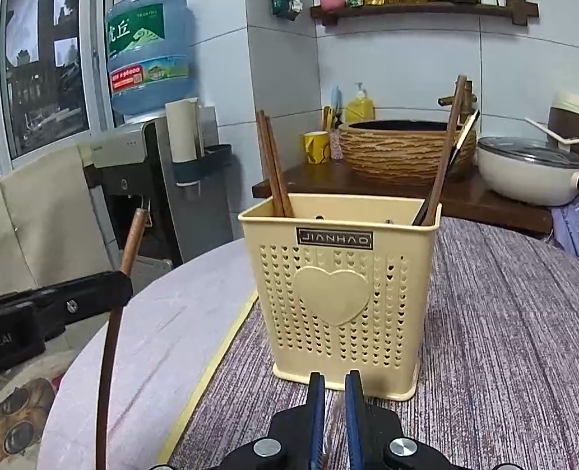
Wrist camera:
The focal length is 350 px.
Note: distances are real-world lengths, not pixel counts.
### I'm wondering how far the spot at pixel (533,376) is from the spot at pixel (294,359). Use a full sentence.
The distance from the spot at pixel (294,359) to the spot at pixel (533,376) is 229mm.

### Depth estimate for the spot at pixel (280,441), please. Use a full sentence.
The spot at pixel (280,441) is at a depth of 78mm.

### At what distance from the camera does the spot at pixel (234,296) appear? Use a full sentence.
Measured from the camera, the spot at pixel (234,296) is 451mm away.

### Tell me how far into the scene the spot at pixel (98,131) sits, measured from the camera. Use a full sentence.
Measured from the camera, the spot at pixel (98,131) is 1053mm away.

### What is the distance between the camera and the spot at pixel (533,376)? Use a full sentence.
The estimated depth of the spot at pixel (533,376) from the camera is 242mm.

### How far is the spot at pixel (126,313) from me, looking through this camera? Use a full sentence.
The distance between the lens and the spot at pixel (126,313) is 454mm.

